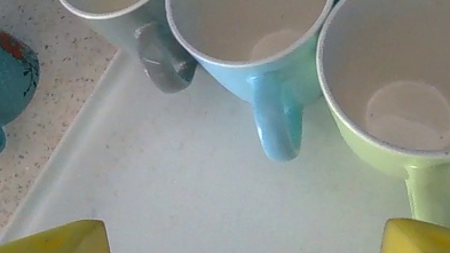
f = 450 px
If the goal is to get the yellow-green mug nearer the photo's vertical midline, should I tap its left or right side?
Answer: right
With the camera's leftward direction counted as positive, is the sideways correction the gripper needs to line up with the yellow-green mug positive or negative?
Answer: negative
